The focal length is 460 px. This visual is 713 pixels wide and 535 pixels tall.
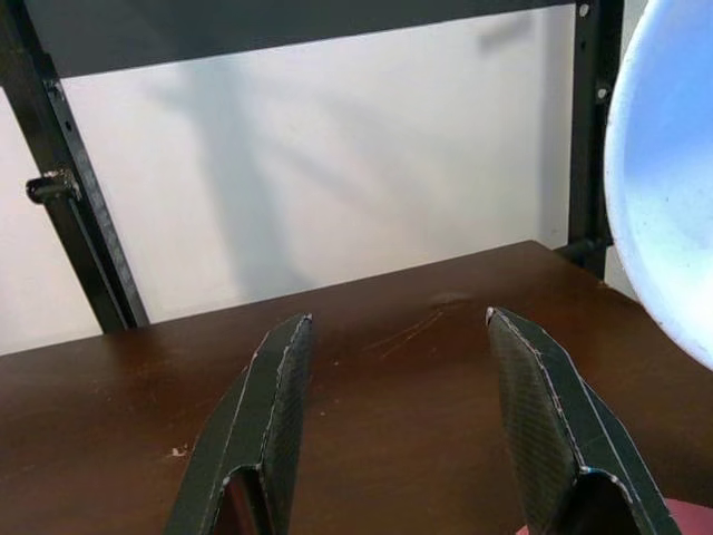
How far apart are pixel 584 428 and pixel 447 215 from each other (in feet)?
2.615

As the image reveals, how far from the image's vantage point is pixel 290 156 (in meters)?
0.765

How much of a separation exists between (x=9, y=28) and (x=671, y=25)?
2.229 ft

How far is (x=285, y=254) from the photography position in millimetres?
828

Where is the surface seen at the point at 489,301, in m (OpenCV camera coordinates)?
(0.140, 0.039, 0.492)

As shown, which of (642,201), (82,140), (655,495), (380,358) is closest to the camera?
(655,495)

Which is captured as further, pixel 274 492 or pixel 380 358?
pixel 380 358

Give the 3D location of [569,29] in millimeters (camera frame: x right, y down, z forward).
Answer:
(346, -391, 744)

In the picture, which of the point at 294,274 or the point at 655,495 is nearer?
the point at 655,495

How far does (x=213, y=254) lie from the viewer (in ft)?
2.638

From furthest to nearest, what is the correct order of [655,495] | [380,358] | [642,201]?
[380,358], [642,201], [655,495]

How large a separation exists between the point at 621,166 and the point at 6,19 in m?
0.681

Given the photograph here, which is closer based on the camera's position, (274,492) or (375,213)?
(274,492)

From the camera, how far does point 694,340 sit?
0.133 meters

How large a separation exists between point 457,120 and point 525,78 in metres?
0.138

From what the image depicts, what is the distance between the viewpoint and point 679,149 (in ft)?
0.473

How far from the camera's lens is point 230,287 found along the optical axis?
0.818 metres

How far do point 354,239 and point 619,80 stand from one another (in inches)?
28.30

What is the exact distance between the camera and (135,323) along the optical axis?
2.294 feet

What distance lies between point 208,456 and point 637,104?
0.137 meters

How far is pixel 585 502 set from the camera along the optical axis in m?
0.068

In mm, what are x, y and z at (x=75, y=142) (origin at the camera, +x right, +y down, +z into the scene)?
(-395, -170, 618)

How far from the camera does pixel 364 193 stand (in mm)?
805
